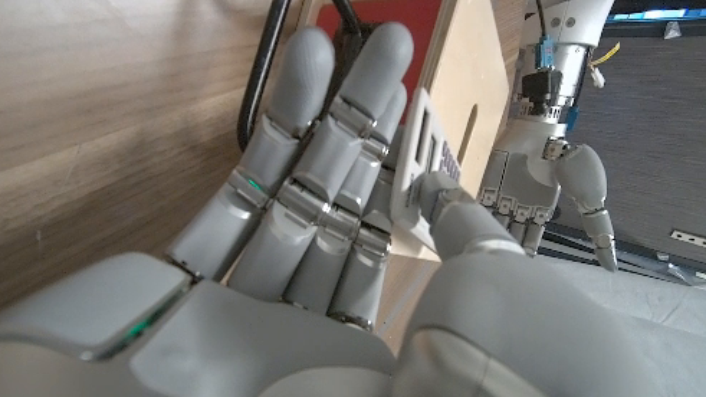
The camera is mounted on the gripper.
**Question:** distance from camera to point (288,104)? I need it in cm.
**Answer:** Looks like 9.4 centimeters.

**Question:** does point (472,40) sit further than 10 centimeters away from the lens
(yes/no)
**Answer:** yes

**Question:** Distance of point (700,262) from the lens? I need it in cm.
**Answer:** Somewhere near 162.3 centimeters.

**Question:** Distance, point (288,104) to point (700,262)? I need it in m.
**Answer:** 2.343 meters

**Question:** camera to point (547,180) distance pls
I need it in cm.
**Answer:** It's roughly 38.2 centimeters from the lens.

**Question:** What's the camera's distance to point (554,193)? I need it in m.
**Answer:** 0.386 meters or so.

